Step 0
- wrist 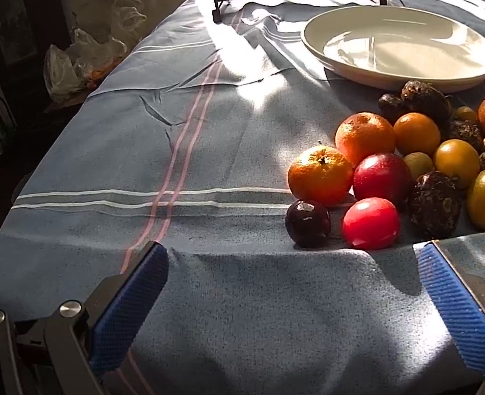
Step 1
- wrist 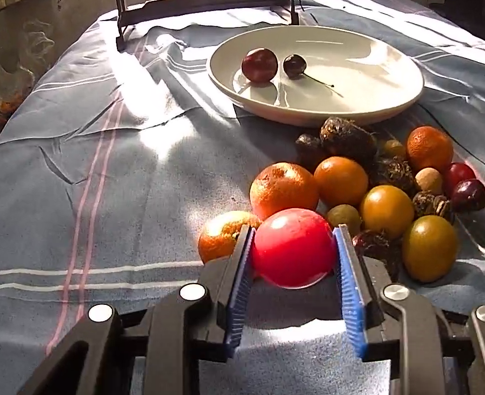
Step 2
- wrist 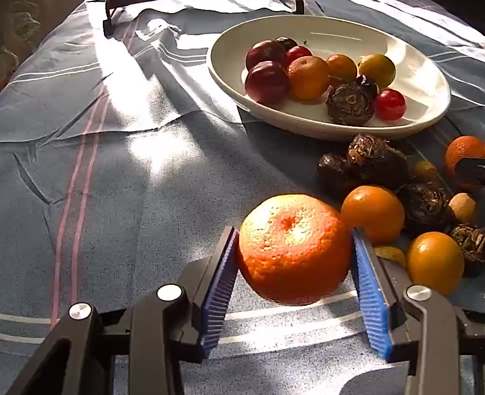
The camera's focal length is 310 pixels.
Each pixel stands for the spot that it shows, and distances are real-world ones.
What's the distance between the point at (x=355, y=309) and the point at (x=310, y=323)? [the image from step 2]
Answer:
27 millimetres
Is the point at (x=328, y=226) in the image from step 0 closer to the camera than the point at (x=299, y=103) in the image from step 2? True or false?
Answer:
true
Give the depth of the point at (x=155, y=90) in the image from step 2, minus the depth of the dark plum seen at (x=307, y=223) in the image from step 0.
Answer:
100 millimetres
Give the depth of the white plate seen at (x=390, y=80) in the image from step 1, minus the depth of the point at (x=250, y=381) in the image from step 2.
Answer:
201 millimetres
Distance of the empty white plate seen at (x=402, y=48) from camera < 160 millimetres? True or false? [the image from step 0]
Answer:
false
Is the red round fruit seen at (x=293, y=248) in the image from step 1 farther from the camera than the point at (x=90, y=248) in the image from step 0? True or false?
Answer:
false
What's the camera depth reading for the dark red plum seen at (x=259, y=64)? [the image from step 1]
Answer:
319 millimetres
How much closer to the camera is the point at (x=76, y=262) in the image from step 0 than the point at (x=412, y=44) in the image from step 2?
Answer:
198 millimetres
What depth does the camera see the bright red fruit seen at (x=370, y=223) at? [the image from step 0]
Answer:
158 millimetres
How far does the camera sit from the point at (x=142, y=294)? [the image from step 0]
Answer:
98 millimetres
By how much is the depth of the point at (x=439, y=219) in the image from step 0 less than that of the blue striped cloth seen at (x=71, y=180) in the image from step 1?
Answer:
102 millimetres
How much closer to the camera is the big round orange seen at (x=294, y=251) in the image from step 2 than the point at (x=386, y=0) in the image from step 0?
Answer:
367 millimetres
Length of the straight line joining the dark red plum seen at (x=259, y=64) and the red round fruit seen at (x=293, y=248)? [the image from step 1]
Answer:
270 millimetres
